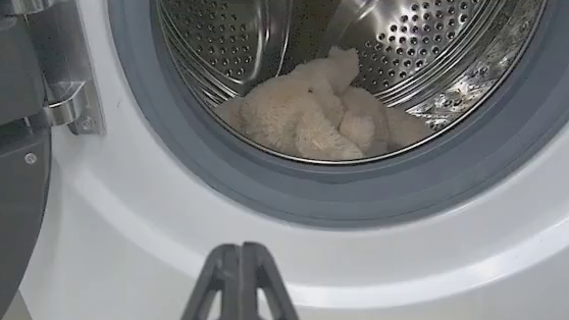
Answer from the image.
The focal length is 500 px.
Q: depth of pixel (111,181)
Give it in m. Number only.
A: 0.41
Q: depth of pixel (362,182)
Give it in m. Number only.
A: 0.46
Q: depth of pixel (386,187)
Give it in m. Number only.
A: 0.44
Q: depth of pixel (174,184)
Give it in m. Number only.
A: 0.41
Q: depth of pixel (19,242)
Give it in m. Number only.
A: 0.34
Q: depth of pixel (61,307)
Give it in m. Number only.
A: 0.46
